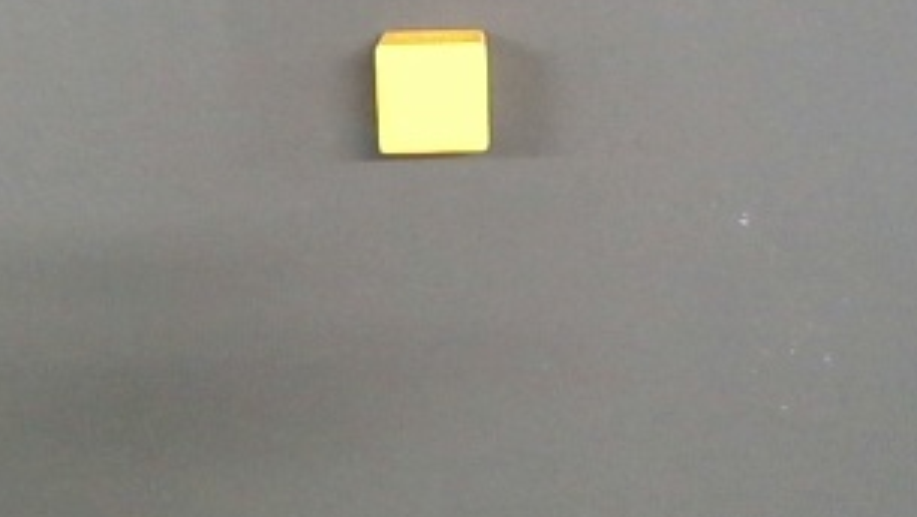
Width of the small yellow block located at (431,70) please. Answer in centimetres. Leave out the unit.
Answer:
5.0
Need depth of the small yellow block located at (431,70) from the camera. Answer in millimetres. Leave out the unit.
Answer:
521
